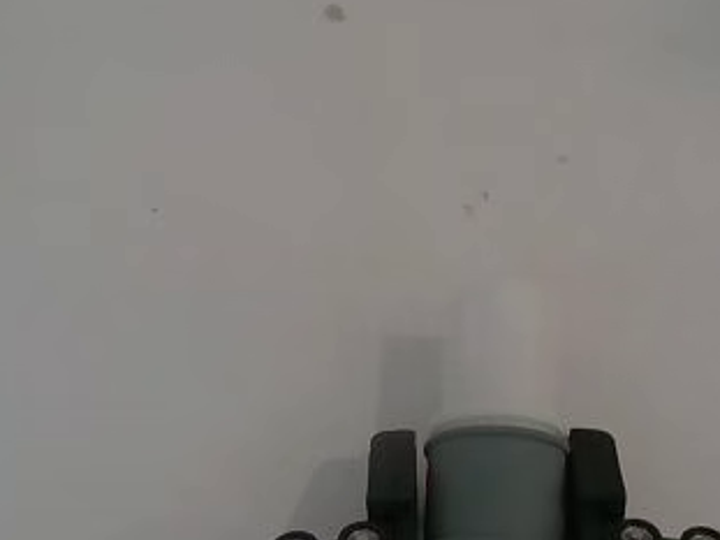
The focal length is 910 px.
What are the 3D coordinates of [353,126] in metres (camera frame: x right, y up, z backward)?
(-0.001, 0.033, -0.215)

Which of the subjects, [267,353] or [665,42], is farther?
[665,42]

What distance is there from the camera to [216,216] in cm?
19.8

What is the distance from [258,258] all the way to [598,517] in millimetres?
88

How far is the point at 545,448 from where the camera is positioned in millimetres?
158

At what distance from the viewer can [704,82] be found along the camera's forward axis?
0.778ft

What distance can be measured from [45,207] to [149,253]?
0.077 ft

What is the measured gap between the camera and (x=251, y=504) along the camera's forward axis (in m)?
0.17

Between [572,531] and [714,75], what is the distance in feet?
0.47

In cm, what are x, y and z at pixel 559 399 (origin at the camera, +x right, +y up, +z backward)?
(4.0, -2.6, -18.0)

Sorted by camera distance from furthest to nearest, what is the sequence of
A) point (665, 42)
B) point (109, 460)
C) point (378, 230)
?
point (665, 42) > point (378, 230) > point (109, 460)

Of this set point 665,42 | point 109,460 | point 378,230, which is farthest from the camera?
point 665,42

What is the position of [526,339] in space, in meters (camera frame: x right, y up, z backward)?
(0.032, -0.014, -0.174)

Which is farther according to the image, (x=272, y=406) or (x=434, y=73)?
(x=434, y=73)

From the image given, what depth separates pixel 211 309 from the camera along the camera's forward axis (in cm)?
18.6

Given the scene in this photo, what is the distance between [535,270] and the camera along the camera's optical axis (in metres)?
0.20

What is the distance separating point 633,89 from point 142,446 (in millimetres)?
149

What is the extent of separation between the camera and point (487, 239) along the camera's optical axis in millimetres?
201

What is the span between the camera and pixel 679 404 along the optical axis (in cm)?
18.1

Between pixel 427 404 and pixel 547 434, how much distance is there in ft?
0.09

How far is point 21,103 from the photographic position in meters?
0.21
